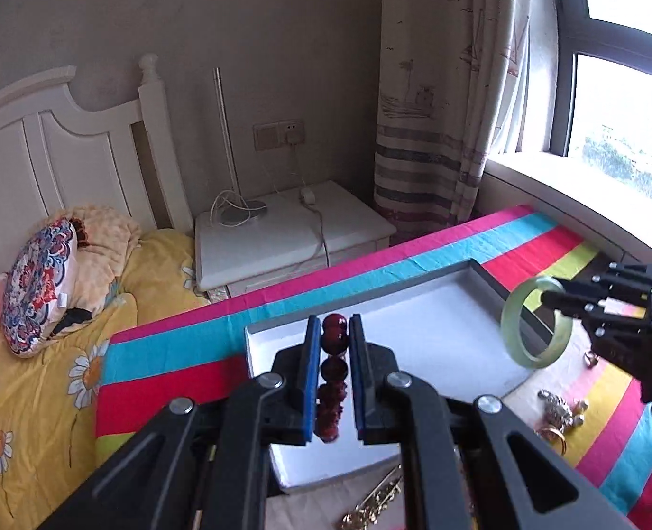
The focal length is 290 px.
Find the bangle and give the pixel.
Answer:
(532, 325)

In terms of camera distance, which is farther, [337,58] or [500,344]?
[337,58]

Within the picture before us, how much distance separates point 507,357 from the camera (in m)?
0.254

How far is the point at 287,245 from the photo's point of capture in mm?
720

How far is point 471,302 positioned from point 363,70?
911 millimetres

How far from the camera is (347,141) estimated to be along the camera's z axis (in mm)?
1002

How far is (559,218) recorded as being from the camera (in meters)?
0.460

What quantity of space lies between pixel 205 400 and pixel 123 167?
0.800 metres

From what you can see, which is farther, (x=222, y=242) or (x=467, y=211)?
(x=222, y=242)

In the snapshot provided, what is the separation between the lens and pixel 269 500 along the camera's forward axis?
0.565 feet

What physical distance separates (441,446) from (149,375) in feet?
1.067

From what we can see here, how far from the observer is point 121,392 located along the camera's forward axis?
247 mm

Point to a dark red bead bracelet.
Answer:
(333, 369)

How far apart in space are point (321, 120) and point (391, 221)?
43.3cm

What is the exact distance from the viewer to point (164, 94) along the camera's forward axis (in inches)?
25.27

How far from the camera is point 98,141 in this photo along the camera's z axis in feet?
2.039

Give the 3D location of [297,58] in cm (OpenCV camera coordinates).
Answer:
(-9.7, -66.0, 76.9)

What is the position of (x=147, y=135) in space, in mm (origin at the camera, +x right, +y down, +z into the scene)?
(-523, -368, 676)

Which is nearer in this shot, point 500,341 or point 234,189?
point 500,341

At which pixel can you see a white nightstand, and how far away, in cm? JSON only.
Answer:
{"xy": [284, 235], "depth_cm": 75.8}
